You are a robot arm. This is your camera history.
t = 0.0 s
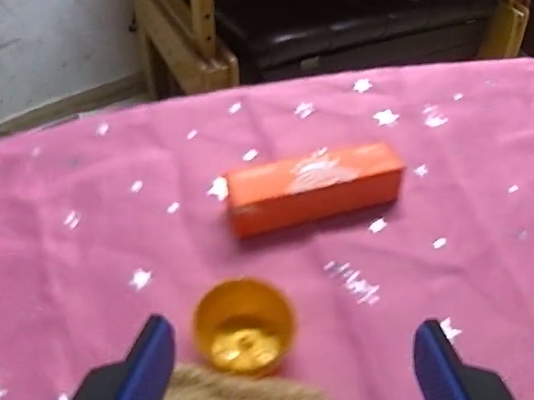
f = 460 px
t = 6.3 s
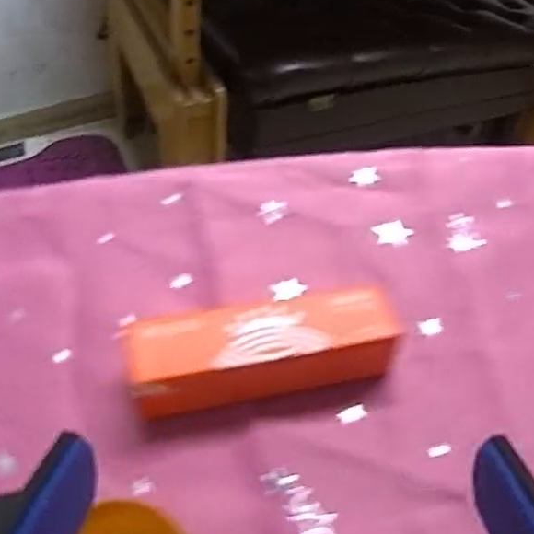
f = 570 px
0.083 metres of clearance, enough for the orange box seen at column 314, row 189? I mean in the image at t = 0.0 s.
Yes
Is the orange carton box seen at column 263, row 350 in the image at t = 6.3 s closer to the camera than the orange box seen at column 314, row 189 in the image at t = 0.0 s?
Yes
